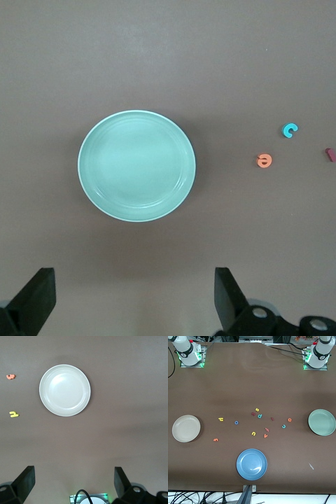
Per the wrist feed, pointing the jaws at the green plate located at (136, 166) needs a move up.
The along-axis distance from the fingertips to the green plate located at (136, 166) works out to 12.5 inches.
